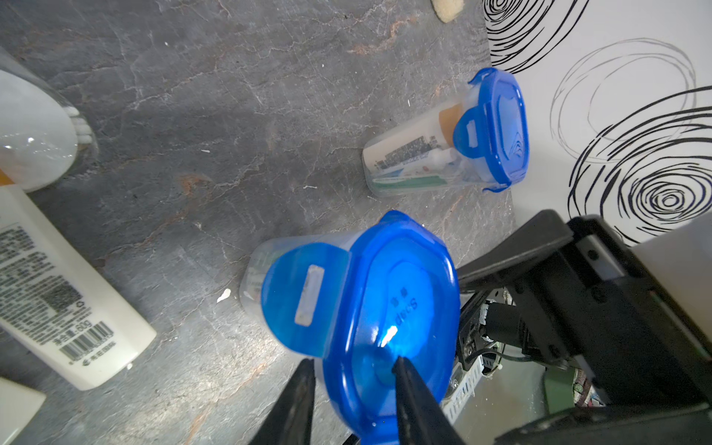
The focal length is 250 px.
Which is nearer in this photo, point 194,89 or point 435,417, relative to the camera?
point 435,417

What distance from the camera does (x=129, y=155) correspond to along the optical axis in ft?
0.530

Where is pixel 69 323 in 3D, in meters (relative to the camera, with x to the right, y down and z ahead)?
(-0.146, 0.047, 0.127)

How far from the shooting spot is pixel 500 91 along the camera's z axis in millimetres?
185

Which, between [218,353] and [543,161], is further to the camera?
[543,161]

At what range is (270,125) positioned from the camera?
0.731ft

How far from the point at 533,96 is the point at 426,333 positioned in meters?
0.654

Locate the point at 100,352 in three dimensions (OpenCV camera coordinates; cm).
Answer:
(-13.6, 6.4, 13.3)

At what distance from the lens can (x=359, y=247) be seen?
0.310 feet

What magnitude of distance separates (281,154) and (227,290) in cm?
11.9

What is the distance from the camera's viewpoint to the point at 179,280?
0.176m

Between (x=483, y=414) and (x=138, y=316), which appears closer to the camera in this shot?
(x=138, y=316)

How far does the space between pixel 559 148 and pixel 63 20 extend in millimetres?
742

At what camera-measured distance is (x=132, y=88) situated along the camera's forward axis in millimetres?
164

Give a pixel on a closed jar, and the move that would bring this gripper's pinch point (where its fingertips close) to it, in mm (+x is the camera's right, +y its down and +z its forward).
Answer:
(500, 127), offset (108, -118, 87)

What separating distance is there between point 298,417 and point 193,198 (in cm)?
17.0

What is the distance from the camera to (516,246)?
14.2cm

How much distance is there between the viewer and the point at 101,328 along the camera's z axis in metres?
0.134
